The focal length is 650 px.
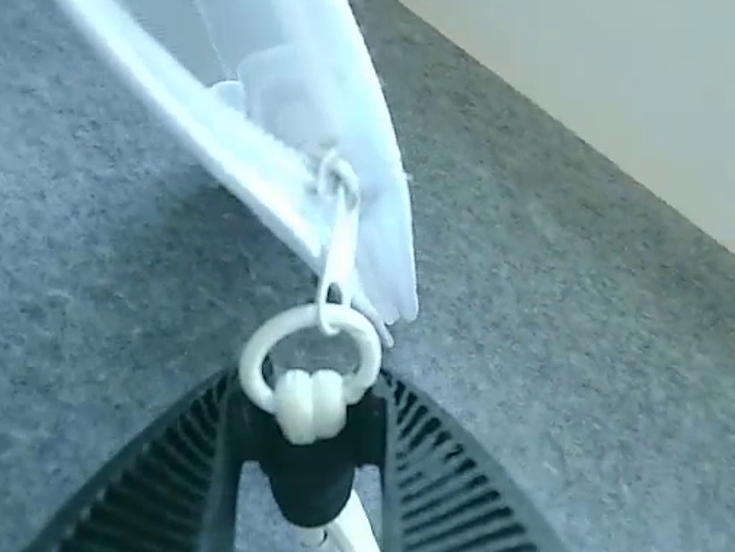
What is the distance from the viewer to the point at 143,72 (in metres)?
0.130

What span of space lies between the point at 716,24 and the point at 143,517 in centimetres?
43.6

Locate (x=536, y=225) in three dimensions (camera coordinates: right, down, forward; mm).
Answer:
(99, -30, 386)

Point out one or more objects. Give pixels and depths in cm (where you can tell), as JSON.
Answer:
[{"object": "pouch", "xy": [258, 63]}, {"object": "zip ring", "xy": [307, 367]}, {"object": "pale wall", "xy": [591, 32], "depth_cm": 44.7}]

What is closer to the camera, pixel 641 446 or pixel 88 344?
pixel 88 344

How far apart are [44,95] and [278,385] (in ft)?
0.848

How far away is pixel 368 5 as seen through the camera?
0.497m

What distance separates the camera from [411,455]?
98 millimetres

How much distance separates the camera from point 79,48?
1.103ft

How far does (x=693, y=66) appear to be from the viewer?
0.418 m

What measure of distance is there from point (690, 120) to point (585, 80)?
0.241ft

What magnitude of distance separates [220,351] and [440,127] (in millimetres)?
232

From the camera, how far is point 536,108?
485mm

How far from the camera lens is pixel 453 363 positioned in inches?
11.53

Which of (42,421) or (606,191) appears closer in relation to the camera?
(42,421)

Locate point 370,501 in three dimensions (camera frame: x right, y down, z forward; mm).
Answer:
(1, 76, 225)

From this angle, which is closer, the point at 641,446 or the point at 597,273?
the point at 641,446

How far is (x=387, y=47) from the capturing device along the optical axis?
1.514 feet
